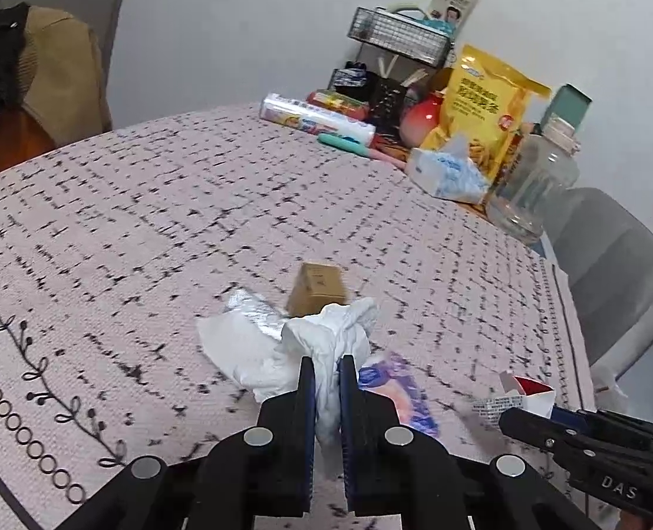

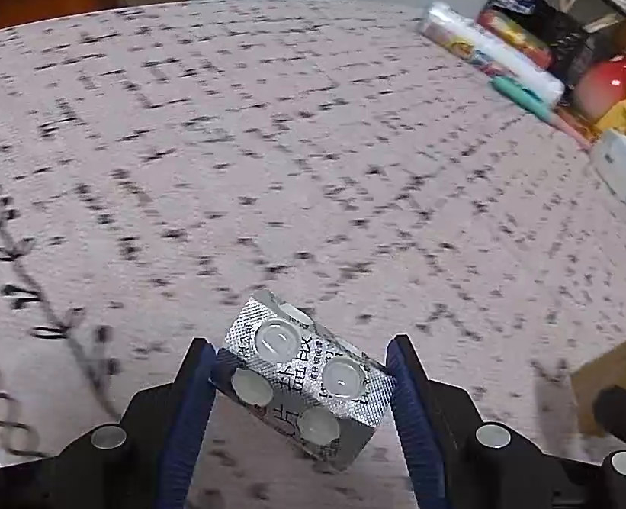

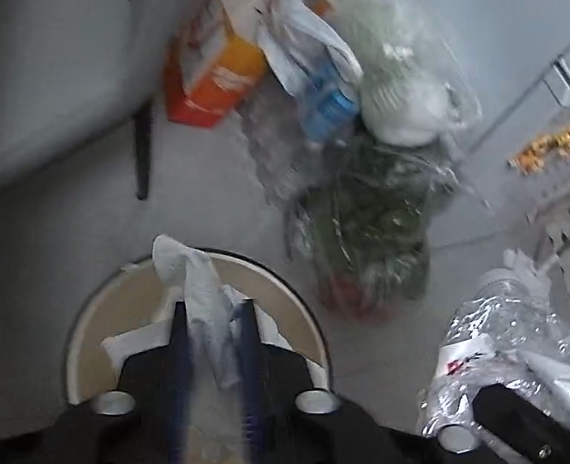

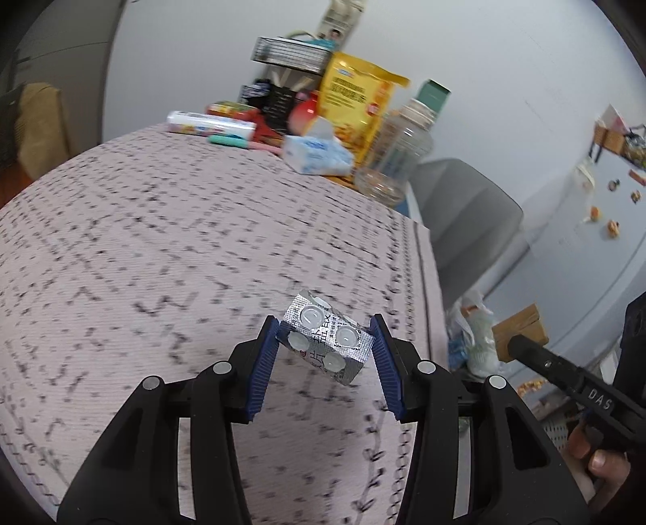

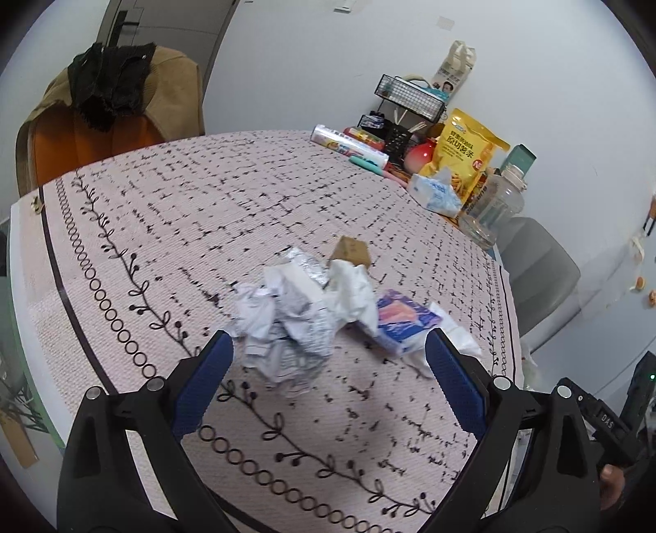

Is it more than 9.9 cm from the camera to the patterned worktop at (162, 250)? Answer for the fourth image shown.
Yes
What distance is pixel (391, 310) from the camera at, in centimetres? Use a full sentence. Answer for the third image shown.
Pixel (391, 310) is at a depth of 88.9 cm.
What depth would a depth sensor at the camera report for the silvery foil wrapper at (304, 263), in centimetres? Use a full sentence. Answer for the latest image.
Seen from the camera, the silvery foil wrapper at (304, 263) lies at a depth of 21.1 cm.
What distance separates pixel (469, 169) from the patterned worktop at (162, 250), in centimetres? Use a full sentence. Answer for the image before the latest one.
Pixel (469, 169) and the patterned worktop at (162, 250) sit about 90.6 cm from each other.
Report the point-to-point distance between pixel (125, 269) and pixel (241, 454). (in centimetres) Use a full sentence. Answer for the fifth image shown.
The distance separating pixel (125, 269) and pixel (241, 454) is roughly 16.6 cm.
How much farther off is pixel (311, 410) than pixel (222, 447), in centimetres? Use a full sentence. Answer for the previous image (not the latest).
Depth-wise, pixel (311, 410) exceeds pixel (222, 447) by 12.2 cm.
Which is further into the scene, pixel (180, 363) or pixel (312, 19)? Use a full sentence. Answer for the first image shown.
Given pixel (180, 363) and pixel (312, 19), the farther one from the lens is pixel (312, 19).
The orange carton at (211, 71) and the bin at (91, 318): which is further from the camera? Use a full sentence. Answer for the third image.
Seen from the camera, of the orange carton at (211, 71) and the bin at (91, 318) the further one is the orange carton.
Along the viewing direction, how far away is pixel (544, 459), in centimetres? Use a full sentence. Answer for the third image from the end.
The camera sees pixel (544, 459) at a depth of 13.5 cm.
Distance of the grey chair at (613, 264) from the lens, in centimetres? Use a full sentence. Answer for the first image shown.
The grey chair at (613, 264) is at a depth of 68.8 cm.
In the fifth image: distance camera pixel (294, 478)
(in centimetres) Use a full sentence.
Pixel (294, 478) appears at a camera distance of 11.1 cm.
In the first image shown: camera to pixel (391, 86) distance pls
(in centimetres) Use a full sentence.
The image puts pixel (391, 86) at a depth of 81.9 cm.
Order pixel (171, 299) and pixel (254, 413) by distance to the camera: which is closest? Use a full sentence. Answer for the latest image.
Of pixel (171, 299) and pixel (254, 413), the lower depth value goes to pixel (254, 413).
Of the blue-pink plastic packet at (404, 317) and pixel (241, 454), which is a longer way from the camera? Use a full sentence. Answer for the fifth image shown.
Of the pair the blue-pink plastic packet at (404, 317) and pixel (241, 454), the one farther out is the blue-pink plastic packet at (404, 317).
